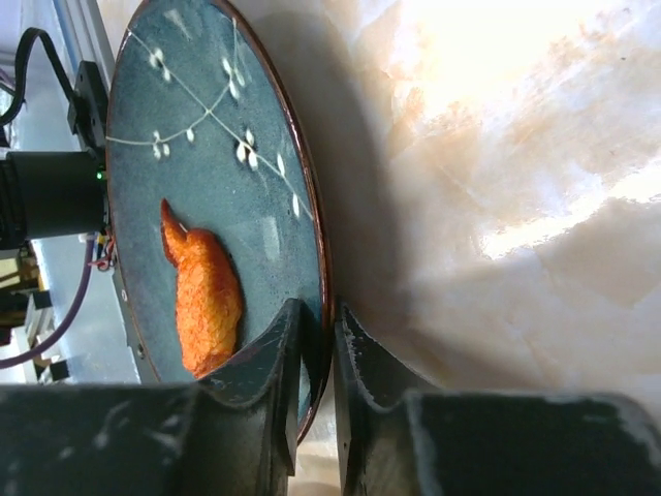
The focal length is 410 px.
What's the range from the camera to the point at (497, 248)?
Somewhere near 0.104 m.
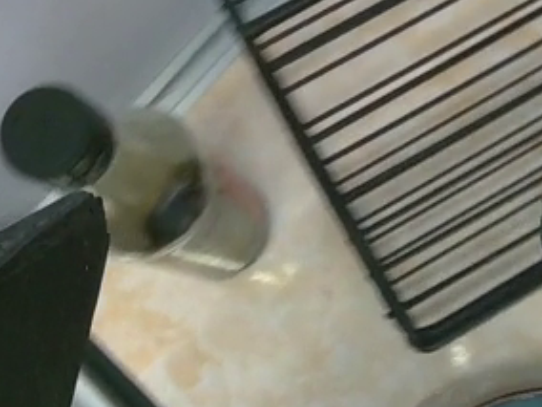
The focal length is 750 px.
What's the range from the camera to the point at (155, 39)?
Somewhere near 0.508 m.
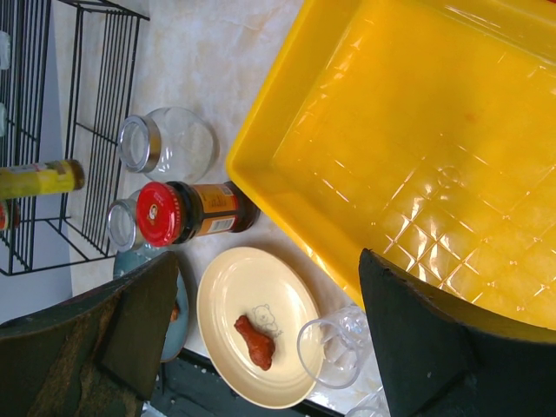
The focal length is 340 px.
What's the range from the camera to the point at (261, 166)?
Somewhere near 0.397 m.
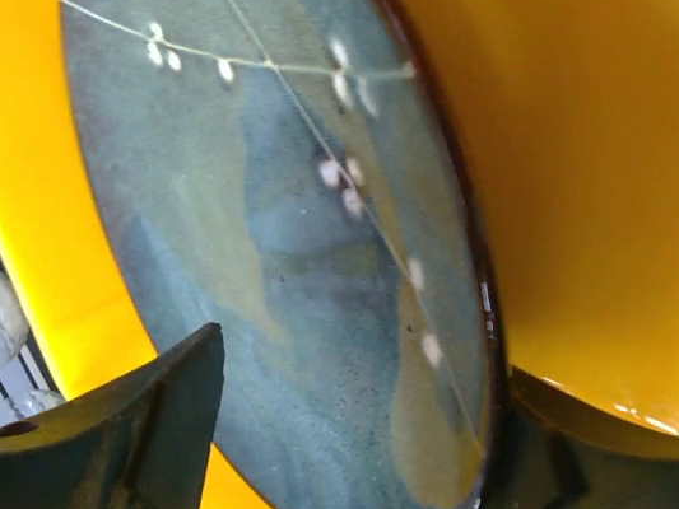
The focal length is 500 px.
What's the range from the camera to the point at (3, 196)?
Somewhere near 0.209 m.
